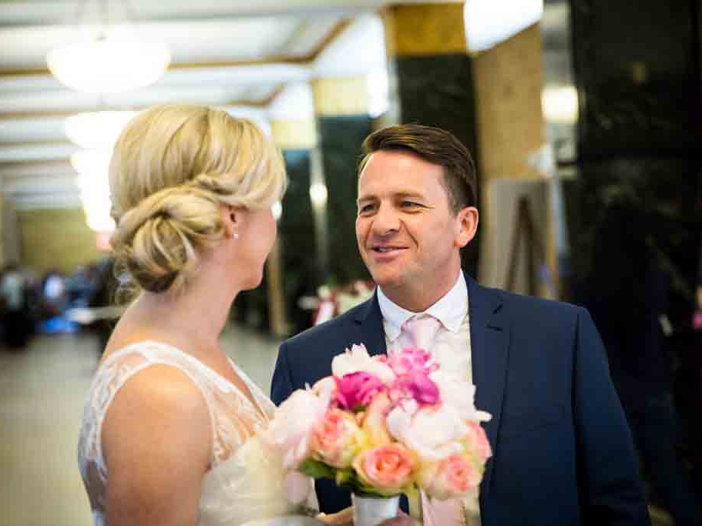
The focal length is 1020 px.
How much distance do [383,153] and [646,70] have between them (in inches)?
147

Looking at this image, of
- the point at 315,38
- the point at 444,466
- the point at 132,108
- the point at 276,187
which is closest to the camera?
the point at 444,466

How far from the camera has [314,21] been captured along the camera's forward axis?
38.9 feet

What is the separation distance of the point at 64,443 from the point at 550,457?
25.8 feet

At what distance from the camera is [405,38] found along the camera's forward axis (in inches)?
410

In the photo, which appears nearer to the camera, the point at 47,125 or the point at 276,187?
the point at 276,187

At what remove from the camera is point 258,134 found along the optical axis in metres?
2.00

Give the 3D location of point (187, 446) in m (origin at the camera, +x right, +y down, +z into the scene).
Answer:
(-0.28, 0.32, 1.75)

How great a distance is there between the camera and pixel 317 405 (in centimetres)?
175

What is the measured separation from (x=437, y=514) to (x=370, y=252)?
2.10 ft

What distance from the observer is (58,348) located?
71.8 feet

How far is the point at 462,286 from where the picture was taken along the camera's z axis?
2581mm

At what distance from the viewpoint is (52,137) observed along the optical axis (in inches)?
811

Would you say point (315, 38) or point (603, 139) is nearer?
point (603, 139)

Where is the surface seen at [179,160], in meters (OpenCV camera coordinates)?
(-0.32, -0.19, 1.88)

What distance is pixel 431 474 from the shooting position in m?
1.68

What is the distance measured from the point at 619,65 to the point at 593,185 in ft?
2.27

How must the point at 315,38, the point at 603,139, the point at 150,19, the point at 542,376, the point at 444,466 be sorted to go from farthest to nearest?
the point at 315,38
the point at 150,19
the point at 603,139
the point at 542,376
the point at 444,466

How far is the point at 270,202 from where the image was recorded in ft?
6.59

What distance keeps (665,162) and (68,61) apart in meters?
5.08

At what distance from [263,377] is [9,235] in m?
26.4

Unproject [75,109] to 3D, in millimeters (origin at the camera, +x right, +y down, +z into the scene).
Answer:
(-4600, -2564, 16991)

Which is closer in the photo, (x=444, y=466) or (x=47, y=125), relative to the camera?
(x=444, y=466)
